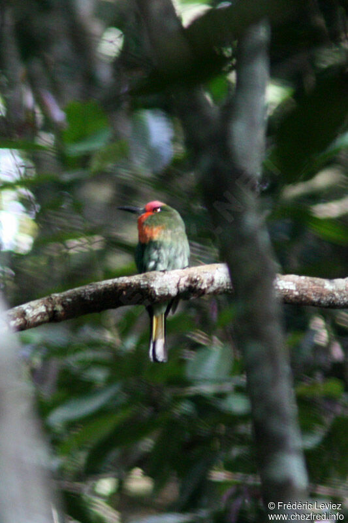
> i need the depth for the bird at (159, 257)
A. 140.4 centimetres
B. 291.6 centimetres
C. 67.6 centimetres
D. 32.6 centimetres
A. 140.4 centimetres
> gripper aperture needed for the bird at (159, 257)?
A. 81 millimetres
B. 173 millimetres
A. 81 millimetres
